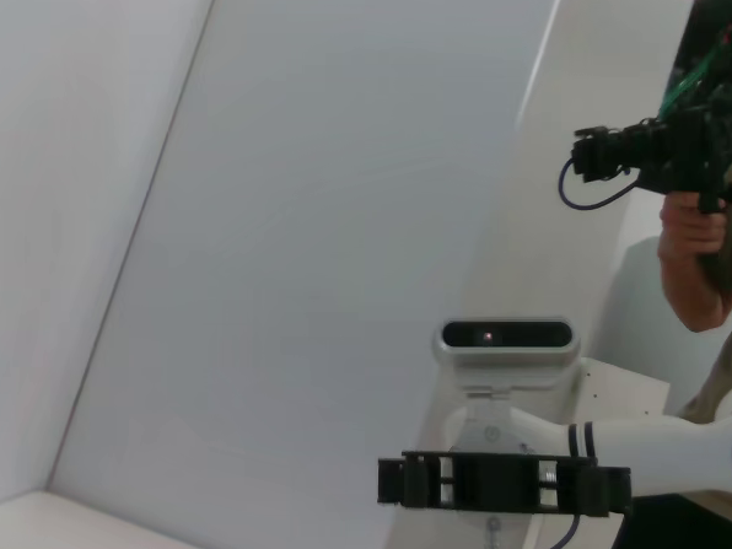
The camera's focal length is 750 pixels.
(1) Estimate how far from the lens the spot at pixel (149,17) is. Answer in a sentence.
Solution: Along the camera's viewing axis, the spot at pixel (149,17) is 74.5 centimetres out.
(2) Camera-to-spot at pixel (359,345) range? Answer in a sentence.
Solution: In camera coordinates, the spot at pixel (359,345) has a depth of 80.3 centimetres.
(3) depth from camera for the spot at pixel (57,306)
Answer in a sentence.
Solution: The image puts the spot at pixel (57,306) at a depth of 75.3 centimetres.
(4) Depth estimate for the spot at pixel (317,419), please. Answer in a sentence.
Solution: Measured from the camera, the spot at pixel (317,419) is 80.7 centimetres away.
